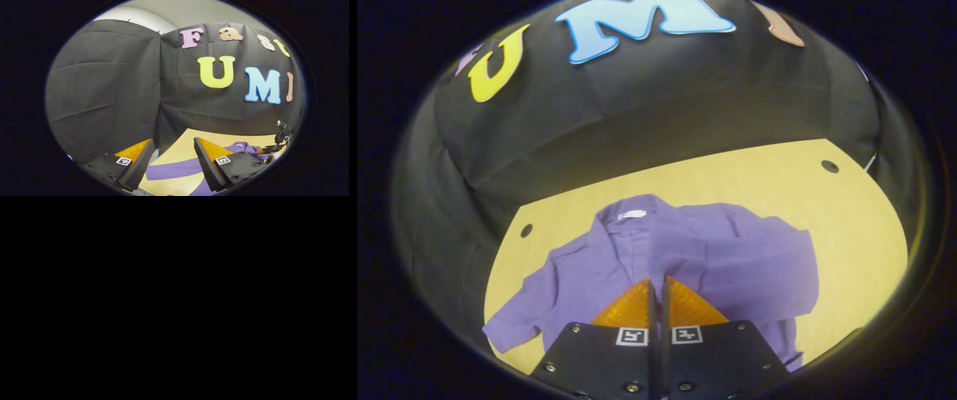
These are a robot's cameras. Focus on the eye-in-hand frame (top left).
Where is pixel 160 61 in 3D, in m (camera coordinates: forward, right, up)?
(1.136, -0.213, 0.642)

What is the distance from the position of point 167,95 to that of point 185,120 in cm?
41.1

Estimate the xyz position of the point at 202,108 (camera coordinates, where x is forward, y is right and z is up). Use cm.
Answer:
(83.4, 28.4, -8.6)

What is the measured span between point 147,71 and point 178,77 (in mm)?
394

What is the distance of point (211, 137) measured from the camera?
709 mm

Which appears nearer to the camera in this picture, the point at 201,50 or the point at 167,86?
the point at 201,50

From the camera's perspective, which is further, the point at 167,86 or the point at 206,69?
the point at 167,86

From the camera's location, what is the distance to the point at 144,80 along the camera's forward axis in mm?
968

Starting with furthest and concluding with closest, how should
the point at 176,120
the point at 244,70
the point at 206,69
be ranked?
the point at 176,120 > the point at 206,69 > the point at 244,70

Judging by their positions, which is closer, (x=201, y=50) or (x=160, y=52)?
(x=201, y=50)

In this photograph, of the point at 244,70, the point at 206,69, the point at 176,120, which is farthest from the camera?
the point at 176,120

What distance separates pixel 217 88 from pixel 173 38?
1.00 meters

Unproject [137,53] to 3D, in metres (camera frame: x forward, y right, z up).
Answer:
(0.830, -0.443, 0.630)

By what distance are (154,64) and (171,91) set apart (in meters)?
0.51

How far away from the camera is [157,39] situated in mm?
1077

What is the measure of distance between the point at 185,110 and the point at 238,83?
2.102ft

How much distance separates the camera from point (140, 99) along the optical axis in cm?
94.0

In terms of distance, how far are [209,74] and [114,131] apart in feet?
3.67

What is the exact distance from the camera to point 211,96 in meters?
0.77

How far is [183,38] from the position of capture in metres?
0.87

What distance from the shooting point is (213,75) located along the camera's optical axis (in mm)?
748

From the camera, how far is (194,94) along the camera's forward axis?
880 millimetres

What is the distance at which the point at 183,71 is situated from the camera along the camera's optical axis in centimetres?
93.8
